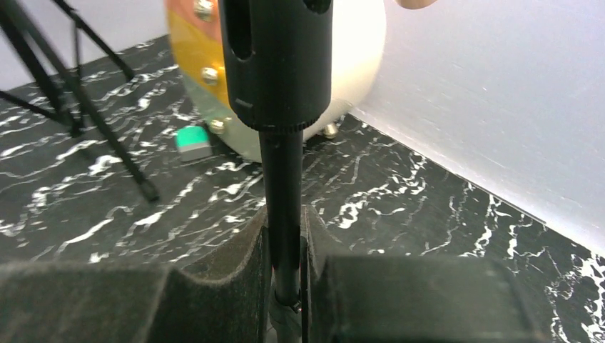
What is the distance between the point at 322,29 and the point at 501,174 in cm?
48.3

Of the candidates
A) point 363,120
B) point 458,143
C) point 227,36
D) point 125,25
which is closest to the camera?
point 227,36

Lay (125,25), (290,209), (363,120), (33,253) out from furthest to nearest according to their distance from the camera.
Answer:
(125,25), (363,120), (33,253), (290,209)

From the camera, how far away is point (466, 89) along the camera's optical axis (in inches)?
16.88

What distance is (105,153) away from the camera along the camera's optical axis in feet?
1.451

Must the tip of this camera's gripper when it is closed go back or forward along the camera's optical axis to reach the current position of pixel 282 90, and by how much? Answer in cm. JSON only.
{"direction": "back", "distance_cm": 7.4}

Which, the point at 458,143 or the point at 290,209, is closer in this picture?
the point at 290,209

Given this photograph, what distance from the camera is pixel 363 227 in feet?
1.322

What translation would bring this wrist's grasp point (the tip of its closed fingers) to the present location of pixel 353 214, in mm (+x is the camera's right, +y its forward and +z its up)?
(75, 266, -36)

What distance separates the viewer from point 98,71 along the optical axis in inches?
22.30

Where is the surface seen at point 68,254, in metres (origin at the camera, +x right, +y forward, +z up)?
(-0.264, 0.344, -0.089)

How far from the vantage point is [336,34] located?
317mm

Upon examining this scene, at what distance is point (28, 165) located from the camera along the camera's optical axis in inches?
16.40

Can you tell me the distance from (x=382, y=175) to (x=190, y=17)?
1.071 feet

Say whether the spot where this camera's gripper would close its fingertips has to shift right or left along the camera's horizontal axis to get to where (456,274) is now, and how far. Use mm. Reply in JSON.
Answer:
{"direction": "right", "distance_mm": 24}

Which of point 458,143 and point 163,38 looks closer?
point 458,143

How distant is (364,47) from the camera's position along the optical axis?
35.7cm

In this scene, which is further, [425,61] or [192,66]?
[425,61]

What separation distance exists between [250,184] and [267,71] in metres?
0.367

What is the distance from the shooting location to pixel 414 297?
3.2 centimetres

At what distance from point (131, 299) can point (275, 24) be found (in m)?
0.059

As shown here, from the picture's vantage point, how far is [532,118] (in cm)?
39.7

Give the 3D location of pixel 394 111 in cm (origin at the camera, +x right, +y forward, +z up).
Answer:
(15.3, 51.6, 10.5)

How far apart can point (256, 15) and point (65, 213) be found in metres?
0.426

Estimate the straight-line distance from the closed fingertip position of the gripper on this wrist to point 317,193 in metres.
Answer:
0.285

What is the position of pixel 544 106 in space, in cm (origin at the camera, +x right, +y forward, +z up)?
(30.2, 38.2, 8.5)

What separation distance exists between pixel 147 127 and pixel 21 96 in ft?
0.741
